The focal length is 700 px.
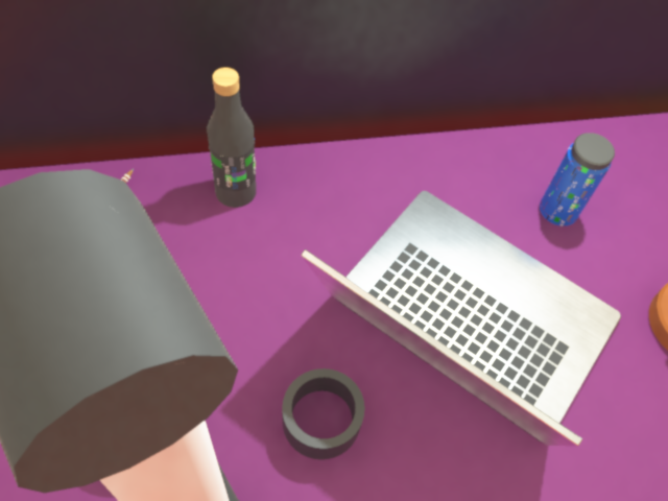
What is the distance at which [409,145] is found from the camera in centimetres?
112.0

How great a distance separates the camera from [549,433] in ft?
2.406

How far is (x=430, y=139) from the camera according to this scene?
1.130m

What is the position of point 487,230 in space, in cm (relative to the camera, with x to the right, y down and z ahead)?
(22.7, -3.0, 102.9)

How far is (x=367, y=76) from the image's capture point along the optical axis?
105.1 centimetres

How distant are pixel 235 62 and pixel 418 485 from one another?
61.1cm

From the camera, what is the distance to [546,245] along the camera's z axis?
103.5 cm

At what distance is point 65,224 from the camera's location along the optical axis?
26.9 cm

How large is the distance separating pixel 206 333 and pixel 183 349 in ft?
0.062

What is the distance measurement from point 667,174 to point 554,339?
1.290 ft

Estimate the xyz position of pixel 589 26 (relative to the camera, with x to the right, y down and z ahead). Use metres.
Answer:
(0.383, -0.336, 1.037)

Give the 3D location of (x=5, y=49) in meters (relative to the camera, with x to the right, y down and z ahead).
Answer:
(-0.412, -0.253, 0.905)

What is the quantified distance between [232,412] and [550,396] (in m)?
0.406

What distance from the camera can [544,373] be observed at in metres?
0.914

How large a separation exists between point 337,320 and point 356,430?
6.80 inches

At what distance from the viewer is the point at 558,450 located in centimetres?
87.3

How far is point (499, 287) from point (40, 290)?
799 millimetres

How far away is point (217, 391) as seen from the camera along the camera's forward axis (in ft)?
0.968
